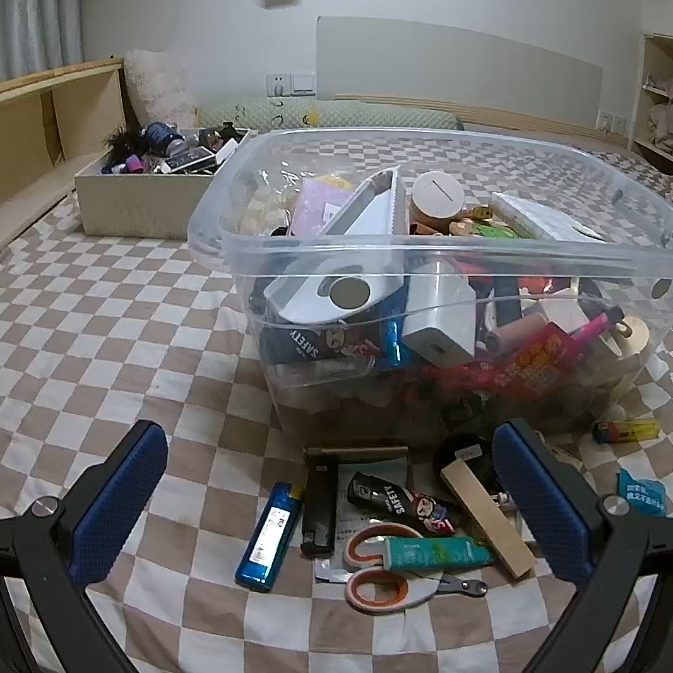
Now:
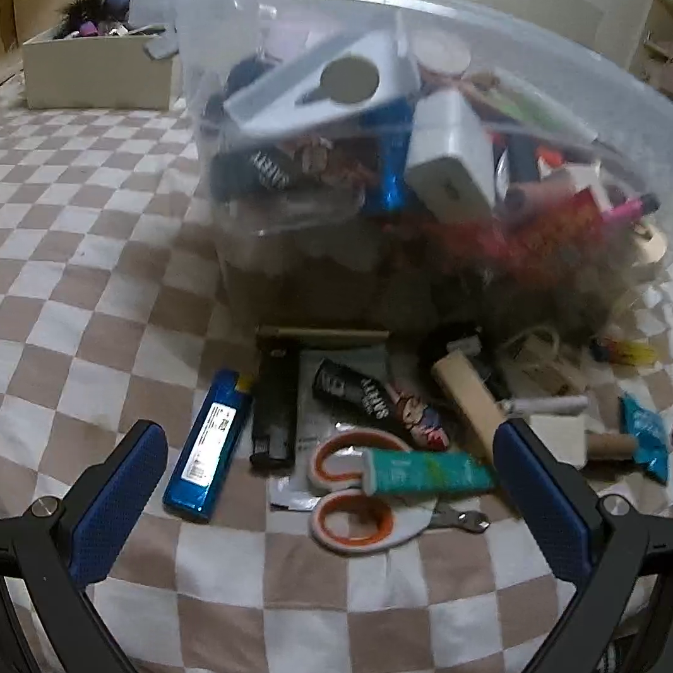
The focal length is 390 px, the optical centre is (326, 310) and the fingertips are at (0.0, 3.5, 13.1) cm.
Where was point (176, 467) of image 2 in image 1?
[245, 553]
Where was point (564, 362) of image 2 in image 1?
[561, 452]
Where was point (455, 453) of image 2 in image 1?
[459, 537]
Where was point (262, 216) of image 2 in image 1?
[302, 374]
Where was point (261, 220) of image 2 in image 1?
[301, 377]
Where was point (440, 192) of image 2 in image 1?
[431, 350]
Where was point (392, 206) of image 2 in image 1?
[396, 362]
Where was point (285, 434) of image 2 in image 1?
[326, 528]
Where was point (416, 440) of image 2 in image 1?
[428, 528]
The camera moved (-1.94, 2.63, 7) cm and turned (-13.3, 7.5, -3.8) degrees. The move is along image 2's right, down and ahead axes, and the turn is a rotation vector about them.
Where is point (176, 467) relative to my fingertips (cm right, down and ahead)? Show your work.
Match in image 1: (245, 553)
Lens distortion: too large to triangulate
Estimated depth: about 16.7 cm
Right of the camera: about -7.2 cm
Down from the camera: about 7.5 cm
Offset = (right, down, depth) - fingertips = (-7.2, 7.5, 16.7) - (0.0, 3.5, 13.1) = (-7.2, 4.0, 3.6) cm
Between the fingers? no
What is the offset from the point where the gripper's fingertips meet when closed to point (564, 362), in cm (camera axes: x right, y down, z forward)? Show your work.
Match in image 1: (561, 452)
Lens distortion: too large to triangulate
Estimated depth: about 23.4 cm
Right of the camera: about 16.6 cm
Down from the camera: about 3.6 cm
Offset = (right, down, depth) - fingertips = (16.6, 3.6, 23.4) - (0.0, 3.5, 13.1) = (16.6, 0.1, 10.3) cm
Between the fingers? no
